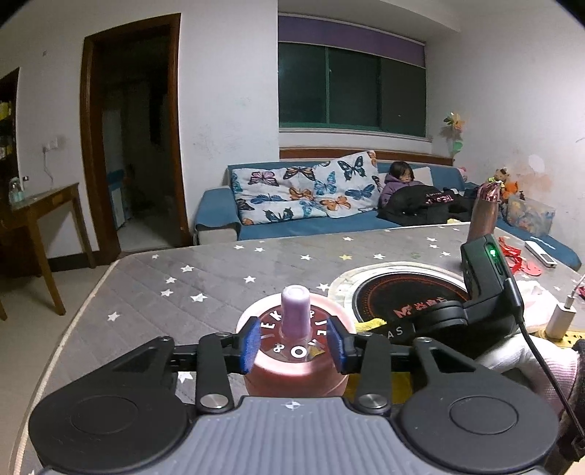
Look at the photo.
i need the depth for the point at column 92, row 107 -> 60.7 inches
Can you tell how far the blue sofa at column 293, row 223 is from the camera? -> 70.8 inches
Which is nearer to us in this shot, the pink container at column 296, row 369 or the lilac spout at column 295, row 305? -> The pink container
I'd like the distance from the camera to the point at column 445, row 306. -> 7.1 inches
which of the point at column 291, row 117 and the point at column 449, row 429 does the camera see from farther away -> The point at column 291, row 117
